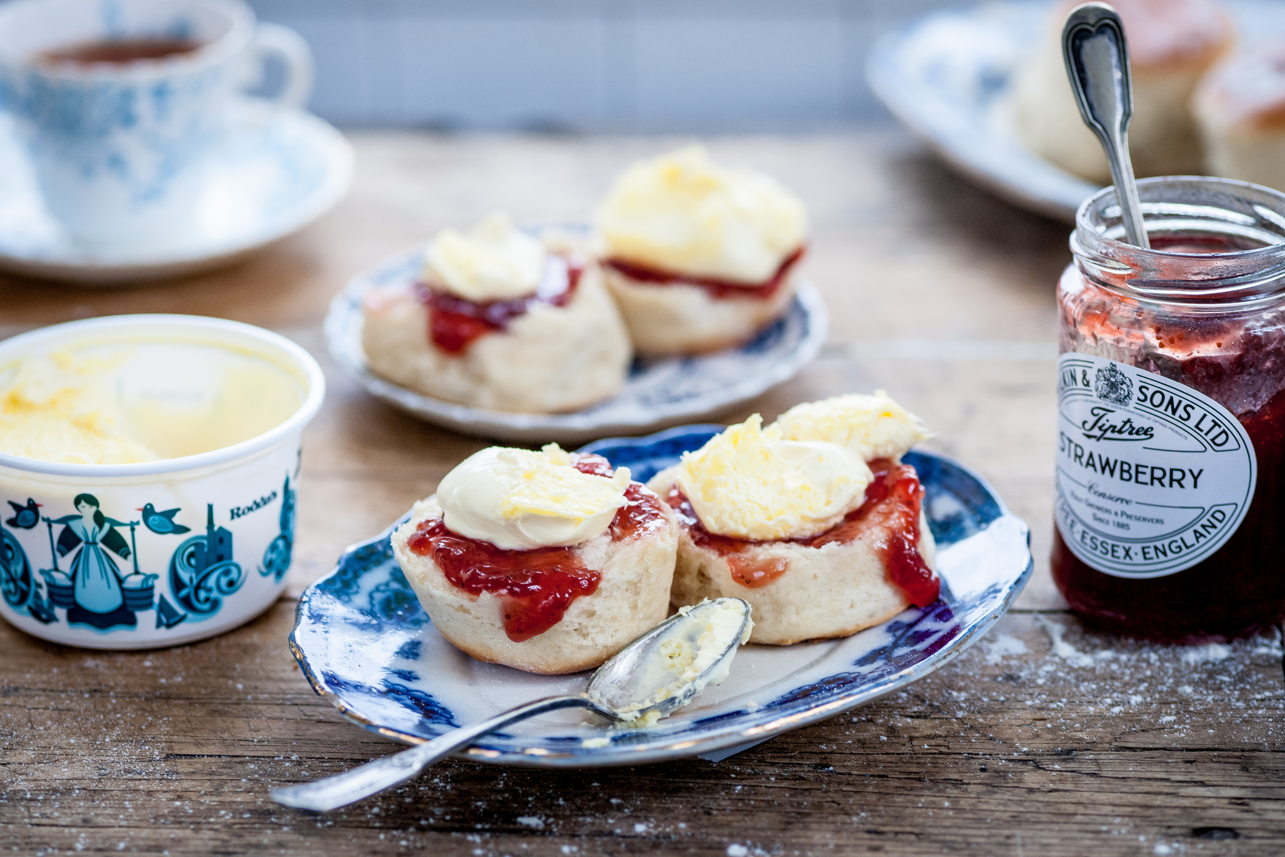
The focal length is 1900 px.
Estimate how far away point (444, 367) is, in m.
0.647
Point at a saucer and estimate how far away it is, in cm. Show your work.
Location: (727, 718)
Edges: (311, 682), (1020, 590)
Size in the image = √((1020 − 311)² + (682 − 590)²) = 715 px
Real size ≈ 18.0 cm
Depth = focal length × real size / size in the image = 1900 × 18.0 / 715 = 47.8 cm
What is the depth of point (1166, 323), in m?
0.484
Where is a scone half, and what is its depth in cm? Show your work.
Location: (580, 621)
Edges: (423, 603), (667, 595)
Size in the image = √((667 − 423)² + (603 − 595)²) = 244 px
Real size ≈ 6.1 cm
Depth = focal length × real size / size in the image = 1900 × 6.1 / 244 = 47.5 cm
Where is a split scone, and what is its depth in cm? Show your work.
Location: (807, 520)
Edges: (681, 531), (920, 508)
Size in the image = √((920 − 681)² + (531 − 508)²) = 240 px
Real size ≈ 6.2 cm
Depth = focal length × real size / size in the image = 1900 × 6.2 / 240 = 49.1 cm
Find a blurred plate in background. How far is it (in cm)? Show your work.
Location: (614, 415)
Edges: (337, 361), (792, 377)
Size in the image = √((792 − 337)² + (377 − 361)²) = 455 px
Real size ≈ 16.0 cm
Depth = focal length × real size / size in the image = 1900 × 16.0 / 455 = 66.8 cm
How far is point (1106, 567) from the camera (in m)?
0.508
